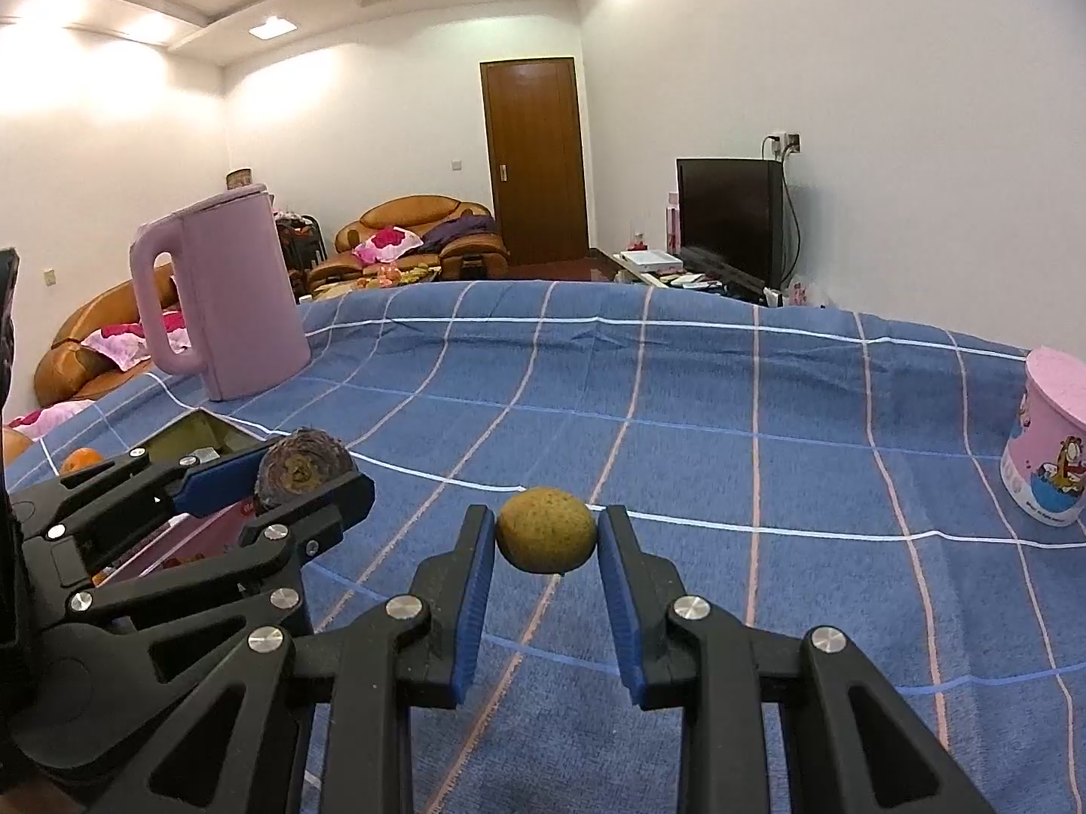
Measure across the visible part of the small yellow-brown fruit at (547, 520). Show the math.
Real span: about 2.3 cm
Opposite edges: (547, 487), (547, 573)
Apparent span = 573 - 487 = 86 px
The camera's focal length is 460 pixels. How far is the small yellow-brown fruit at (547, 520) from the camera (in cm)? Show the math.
Distance from the camera = focal length * real span / apparent span = 460 * 2.3 / 86 = 12.3 cm
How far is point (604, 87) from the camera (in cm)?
312.9
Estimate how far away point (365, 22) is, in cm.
302.0
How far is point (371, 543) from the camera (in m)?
0.227
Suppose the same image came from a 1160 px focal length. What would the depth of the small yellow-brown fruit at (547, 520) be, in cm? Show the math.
Distance from the camera = focal length * real span / apparent span = 1160 * 2.3 / 86 = 31.0 cm
